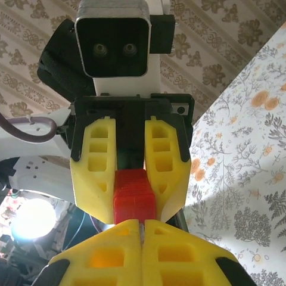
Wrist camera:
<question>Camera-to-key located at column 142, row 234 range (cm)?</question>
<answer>approximately 7.8 centimetres</answer>
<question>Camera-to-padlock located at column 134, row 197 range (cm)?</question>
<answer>approximately 11.1 centimetres</answer>
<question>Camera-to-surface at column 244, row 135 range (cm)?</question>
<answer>approximately 46.2 centimetres</answer>
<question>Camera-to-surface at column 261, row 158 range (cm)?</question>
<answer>approximately 39.6 centimetres</answer>
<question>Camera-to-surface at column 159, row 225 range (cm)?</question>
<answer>approximately 8.4 centimetres</answer>
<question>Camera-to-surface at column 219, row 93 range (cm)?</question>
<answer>approximately 70.7 centimetres</answer>
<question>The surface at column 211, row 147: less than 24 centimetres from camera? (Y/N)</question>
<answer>N</answer>
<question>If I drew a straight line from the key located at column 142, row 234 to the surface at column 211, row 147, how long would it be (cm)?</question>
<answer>approximately 48.4 centimetres</answer>
